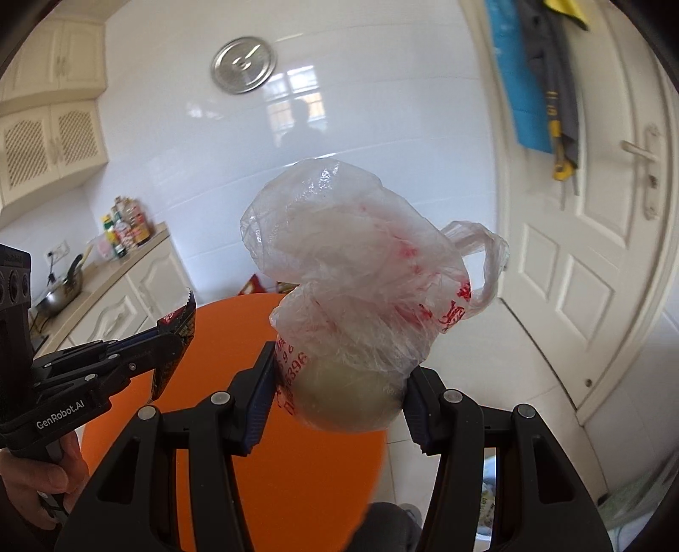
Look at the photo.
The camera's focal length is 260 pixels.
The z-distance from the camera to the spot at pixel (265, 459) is 23 cm.
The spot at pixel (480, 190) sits 111 cm from the camera.
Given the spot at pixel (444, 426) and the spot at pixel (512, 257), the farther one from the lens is the spot at pixel (512, 257).
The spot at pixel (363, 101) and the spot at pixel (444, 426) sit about 117 cm from each other.
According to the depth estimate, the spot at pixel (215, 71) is 79 cm from the camera.
